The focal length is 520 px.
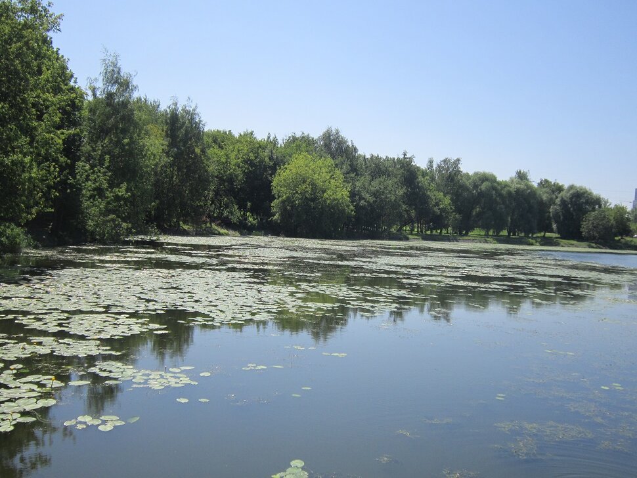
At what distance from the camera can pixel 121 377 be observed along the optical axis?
713 cm

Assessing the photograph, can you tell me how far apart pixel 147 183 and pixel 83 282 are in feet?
73.1

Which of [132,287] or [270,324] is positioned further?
[132,287]

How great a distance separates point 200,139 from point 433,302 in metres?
41.4

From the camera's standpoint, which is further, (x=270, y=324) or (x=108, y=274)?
(x=108, y=274)

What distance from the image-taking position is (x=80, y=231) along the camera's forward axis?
99.9ft

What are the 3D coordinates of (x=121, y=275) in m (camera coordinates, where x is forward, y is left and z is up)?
(17.00, 6.42, -1.19)

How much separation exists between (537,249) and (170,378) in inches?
2531

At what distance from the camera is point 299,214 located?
62562 millimetres

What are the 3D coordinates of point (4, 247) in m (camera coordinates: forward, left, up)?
(20.92, 12.59, -0.33)

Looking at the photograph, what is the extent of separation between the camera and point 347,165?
77188 mm

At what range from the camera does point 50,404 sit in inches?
237

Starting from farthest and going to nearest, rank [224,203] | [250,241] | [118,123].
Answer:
[224,203] → [250,241] → [118,123]

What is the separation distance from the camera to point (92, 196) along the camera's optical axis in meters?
29.6

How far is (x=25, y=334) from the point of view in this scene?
29.3 feet

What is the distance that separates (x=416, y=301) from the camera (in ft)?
51.6

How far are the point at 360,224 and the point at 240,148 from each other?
1933 centimetres

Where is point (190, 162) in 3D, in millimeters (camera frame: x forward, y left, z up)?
(51781, 12662, 7584)

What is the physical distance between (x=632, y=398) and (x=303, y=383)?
15.9 ft

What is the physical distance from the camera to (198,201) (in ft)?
174

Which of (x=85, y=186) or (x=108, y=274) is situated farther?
(x=85, y=186)

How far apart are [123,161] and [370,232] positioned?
44023 mm

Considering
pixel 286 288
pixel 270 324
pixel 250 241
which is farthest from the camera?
pixel 250 241
